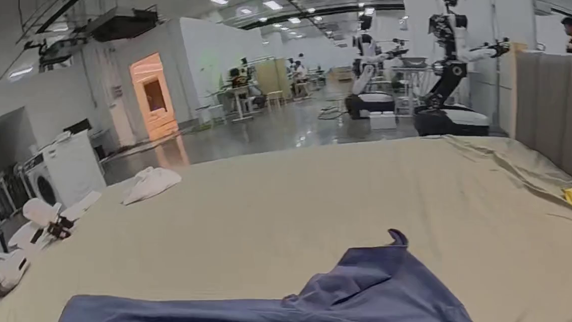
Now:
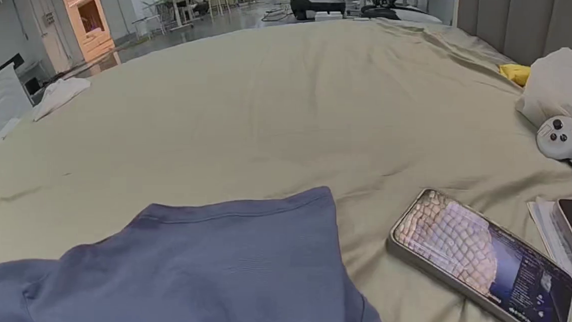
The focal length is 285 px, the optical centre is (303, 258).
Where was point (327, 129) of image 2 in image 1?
[457, 285]
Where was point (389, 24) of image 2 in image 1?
[461, 145]
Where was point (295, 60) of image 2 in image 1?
[400, 196]
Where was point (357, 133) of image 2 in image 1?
[480, 289]
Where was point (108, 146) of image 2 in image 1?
[243, 272]
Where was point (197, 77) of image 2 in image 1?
[312, 205]
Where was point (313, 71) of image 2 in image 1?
[422, 213]
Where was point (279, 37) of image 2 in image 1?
[371, 162]
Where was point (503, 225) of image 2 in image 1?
out of view
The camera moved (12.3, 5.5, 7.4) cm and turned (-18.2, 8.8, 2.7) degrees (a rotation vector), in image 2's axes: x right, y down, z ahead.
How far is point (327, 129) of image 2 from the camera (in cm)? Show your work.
Same point in image 1: (457, 285)
Lens distortion: too large to triangulate
Estimated depth: about 29.1 cm
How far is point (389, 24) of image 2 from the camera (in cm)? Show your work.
Same point in image 1: (461, 145)
Lens distortion: too large to triangulate
Estimated depth: about 64.1 cm
